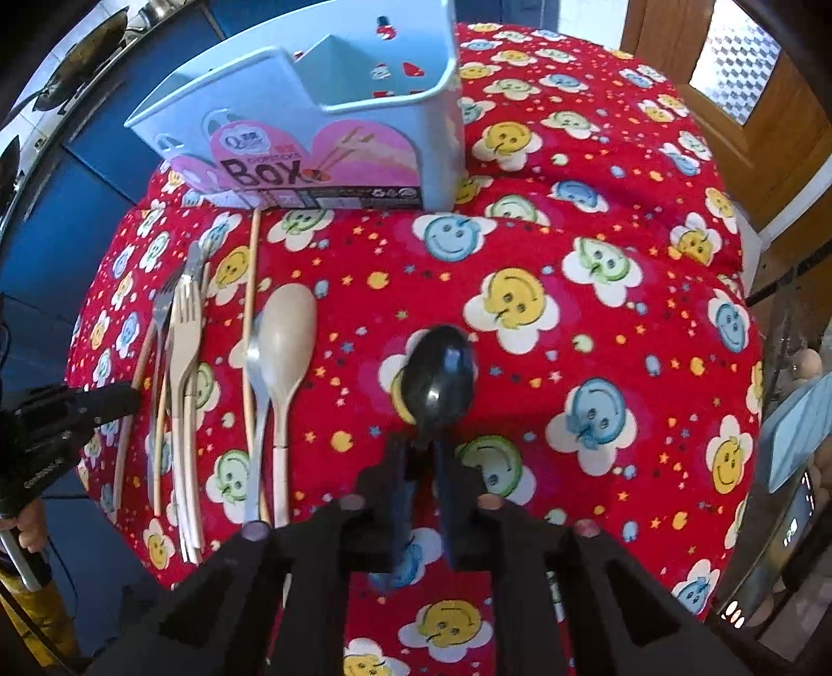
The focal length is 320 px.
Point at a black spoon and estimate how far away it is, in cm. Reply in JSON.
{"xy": [437, 378], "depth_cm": 11.6}
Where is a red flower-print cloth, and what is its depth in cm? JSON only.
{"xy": [616, 348], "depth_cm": 11.9}
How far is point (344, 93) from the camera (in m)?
0.116
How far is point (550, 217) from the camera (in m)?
0.151
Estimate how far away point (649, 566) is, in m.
0.093
